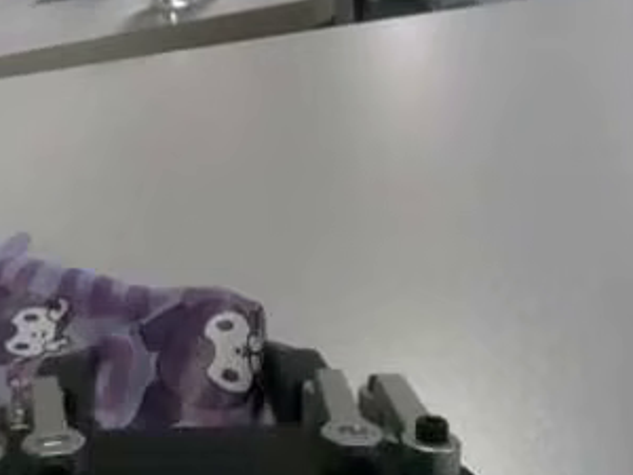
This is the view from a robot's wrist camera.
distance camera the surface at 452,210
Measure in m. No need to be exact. 0.30 meters.
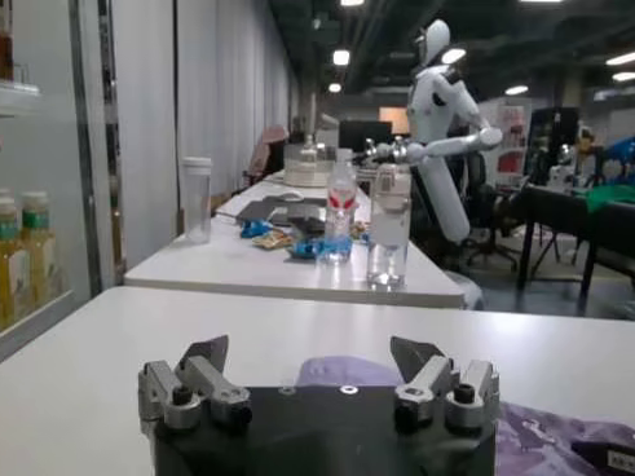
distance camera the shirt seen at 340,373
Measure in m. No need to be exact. 0.43 meters.
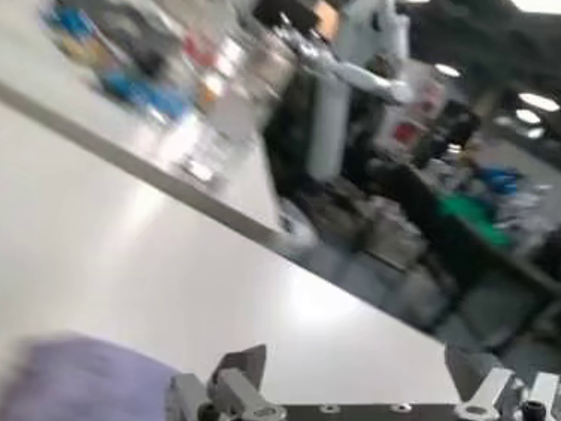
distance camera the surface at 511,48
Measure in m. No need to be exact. 6.88 meters.
